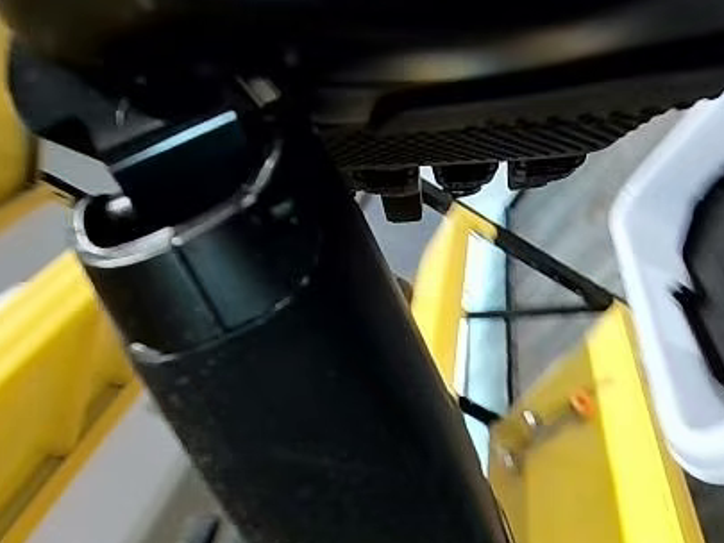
The estimated distance from the surface at (395, 152) to the surface at (279, 404) is 4 cm.
In camera coordinates, the surface at (336, 458) has a depth of 6 cm.
The surface at (665, 100) sits 6 cm from the camera.
Judging by eye, the surface at (279, 404) is 6 cm from the camera.
The distance between the lens and the surface at (395, 152) is 7 cm.
The depth at the surface at (176, 420) is 6 cm.
